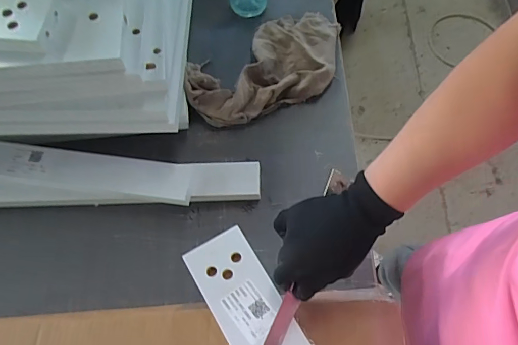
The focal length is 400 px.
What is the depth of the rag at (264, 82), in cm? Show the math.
Endpoints: (184, 89), (339, 32)
Real size ~ 25.4 cm
Apparent size = sqrt((339 - 184)**2 + (89 - 32)**2) = 165 px
Depth = focal length * real size / apparent size = 400 * 25.4 / 165 = 61.6 cm
